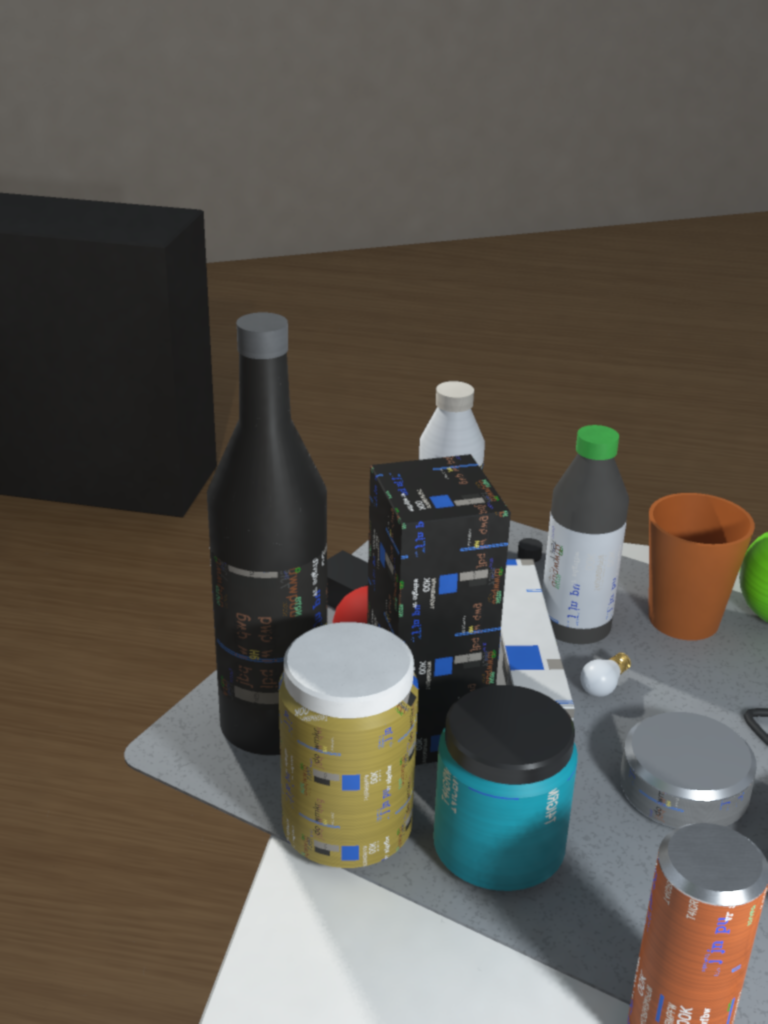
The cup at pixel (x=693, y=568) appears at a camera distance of 95 cm.
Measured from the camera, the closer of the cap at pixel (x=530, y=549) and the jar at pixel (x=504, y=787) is the jar.
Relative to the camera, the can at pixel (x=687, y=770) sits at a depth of 81 cm.
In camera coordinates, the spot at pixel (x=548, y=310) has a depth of 327 cm.
